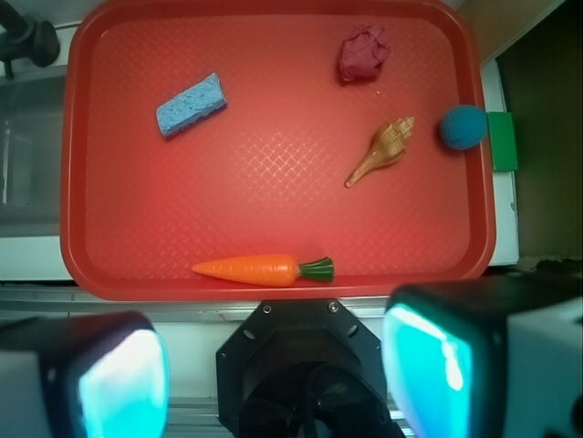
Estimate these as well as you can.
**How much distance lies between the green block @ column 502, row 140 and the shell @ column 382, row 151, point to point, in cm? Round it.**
I get 13 centimetres.

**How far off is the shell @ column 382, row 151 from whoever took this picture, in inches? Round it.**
Roughly 10 inches.

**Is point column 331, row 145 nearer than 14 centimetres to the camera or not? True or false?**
False.

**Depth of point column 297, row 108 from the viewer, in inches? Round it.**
Its depth is about 11 inches.

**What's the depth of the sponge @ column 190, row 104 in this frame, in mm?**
Close to 262 millimetres.

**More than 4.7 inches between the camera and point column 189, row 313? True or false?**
True.

